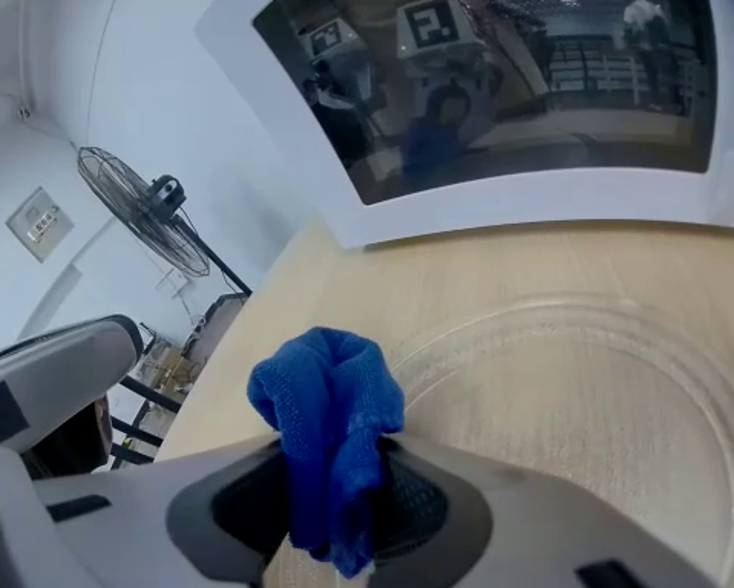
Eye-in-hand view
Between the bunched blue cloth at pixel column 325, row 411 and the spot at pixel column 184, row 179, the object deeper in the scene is the spot at pixel column 184, row 179.
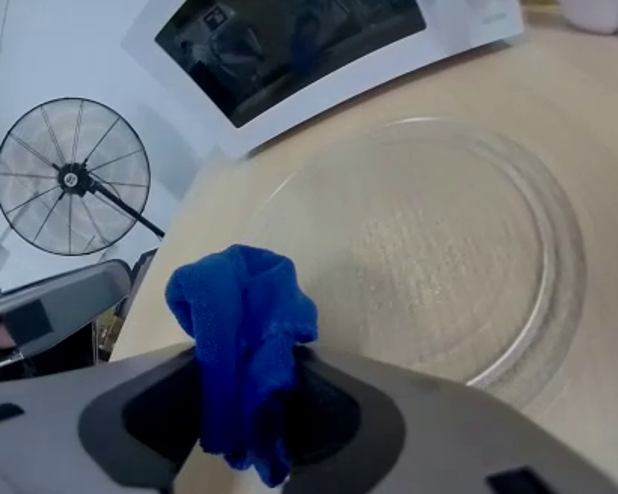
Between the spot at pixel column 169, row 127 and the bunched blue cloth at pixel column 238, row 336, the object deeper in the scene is the spot at pixel column 169, row 127.
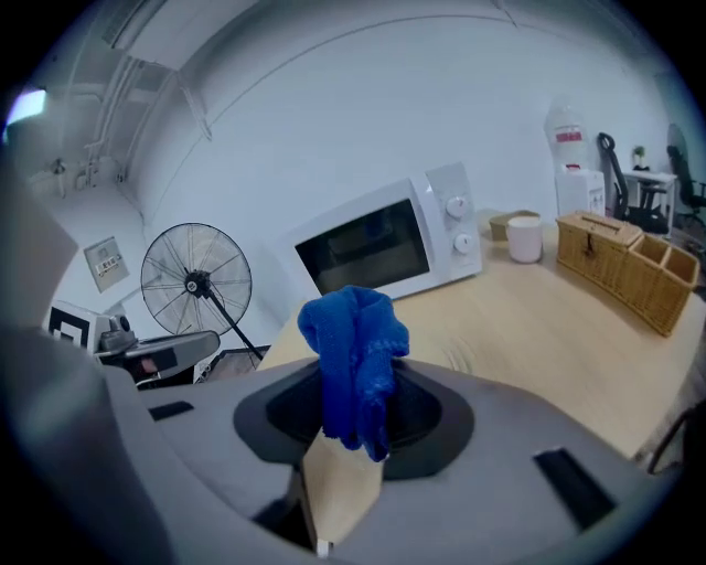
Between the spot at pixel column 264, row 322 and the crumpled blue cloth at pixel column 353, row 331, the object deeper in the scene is the spot at pixel column 264, row 322.
